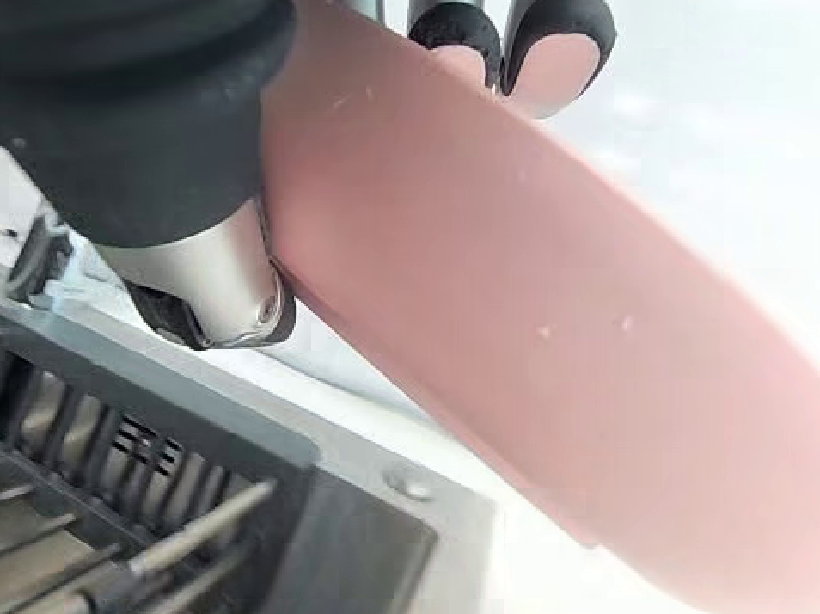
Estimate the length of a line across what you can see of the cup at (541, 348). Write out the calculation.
Real size ~ 4.2 cm
Opposite edges: (466, 442), (650, 215)
Size in the image = sqrt((650 - 466)**2 + (442 - 215)**2) = 292 px
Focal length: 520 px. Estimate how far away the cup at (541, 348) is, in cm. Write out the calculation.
Depth = focal length * real size / size in the image = 520 * 4.2 / 292 = 7.5 cm
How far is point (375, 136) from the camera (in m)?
0.068
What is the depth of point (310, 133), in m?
0.072
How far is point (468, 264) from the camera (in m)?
0.070
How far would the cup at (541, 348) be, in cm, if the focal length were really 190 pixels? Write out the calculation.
Depth = focal length * real size / size in the image = 190 * 4.2 / 292 = 2.7 cm
